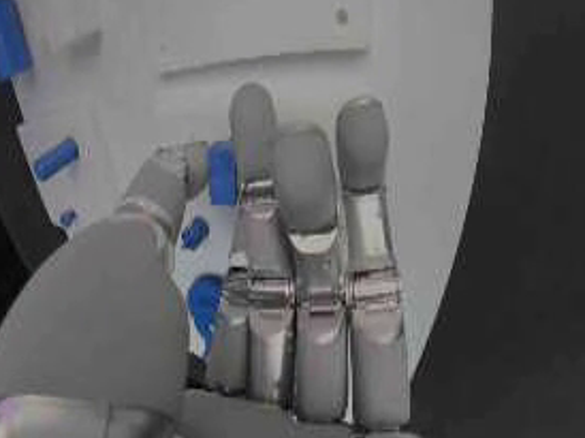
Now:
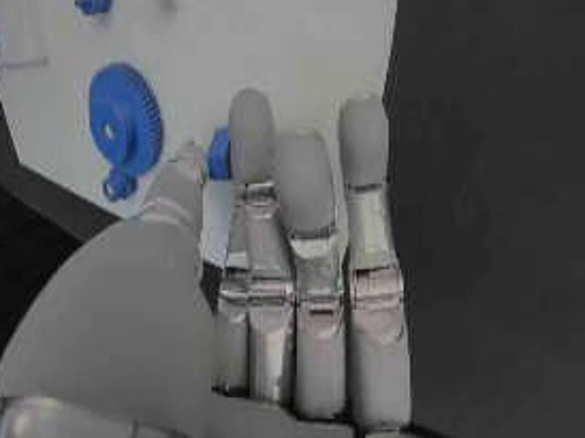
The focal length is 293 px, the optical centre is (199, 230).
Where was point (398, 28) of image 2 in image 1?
[453, 282]
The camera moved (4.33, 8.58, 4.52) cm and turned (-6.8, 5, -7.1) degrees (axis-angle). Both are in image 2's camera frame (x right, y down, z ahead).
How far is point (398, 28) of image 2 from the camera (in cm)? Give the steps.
In image 1: (453, 282)
Lens distortion: too large to triangulate
Depth by eye ≈ 8.8 cm
